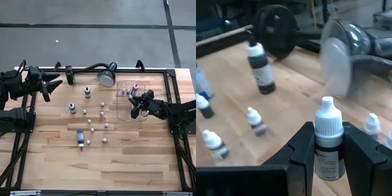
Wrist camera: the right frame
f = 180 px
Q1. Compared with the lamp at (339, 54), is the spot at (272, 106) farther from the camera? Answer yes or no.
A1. Yes.

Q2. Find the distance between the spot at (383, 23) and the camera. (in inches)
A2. Around 110.3in.

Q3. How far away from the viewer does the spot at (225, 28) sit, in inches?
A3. Around 121.0in.

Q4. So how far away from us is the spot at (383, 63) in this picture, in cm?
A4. Around 28.3cm.

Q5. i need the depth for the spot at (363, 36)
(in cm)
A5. Around 25.9cm.

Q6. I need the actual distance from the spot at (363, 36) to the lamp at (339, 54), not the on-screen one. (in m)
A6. Around 0.045m.

